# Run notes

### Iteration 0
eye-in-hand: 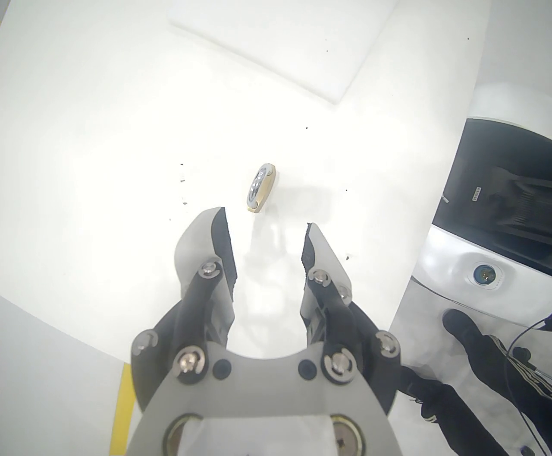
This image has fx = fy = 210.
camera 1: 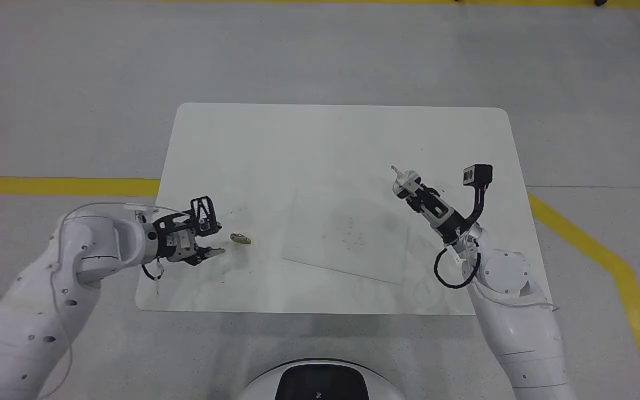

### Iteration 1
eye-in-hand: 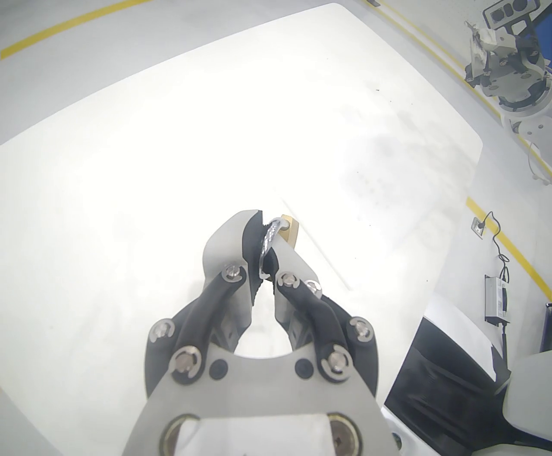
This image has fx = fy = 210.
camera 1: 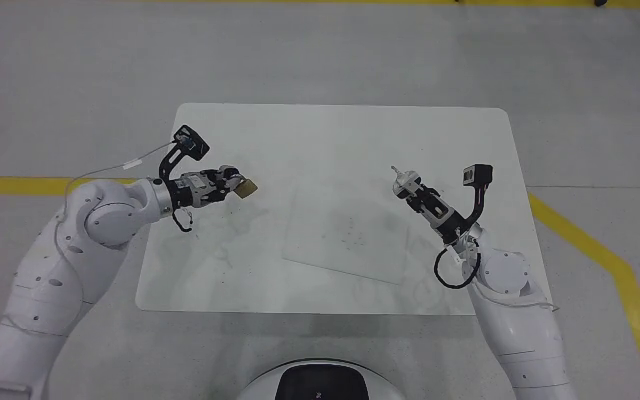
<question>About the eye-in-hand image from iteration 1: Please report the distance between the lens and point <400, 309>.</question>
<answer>309mm</answer>
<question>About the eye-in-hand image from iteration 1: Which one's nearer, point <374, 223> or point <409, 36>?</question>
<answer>point <374, 223></answer>
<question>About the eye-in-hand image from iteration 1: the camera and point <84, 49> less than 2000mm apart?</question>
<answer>yes</answer>
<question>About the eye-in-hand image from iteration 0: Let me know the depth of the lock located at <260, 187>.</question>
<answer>153mm</answer>
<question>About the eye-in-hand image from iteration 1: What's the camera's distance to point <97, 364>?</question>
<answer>201mm</answer>
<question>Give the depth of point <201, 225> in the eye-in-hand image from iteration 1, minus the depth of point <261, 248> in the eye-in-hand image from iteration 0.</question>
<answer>52mm</answer>
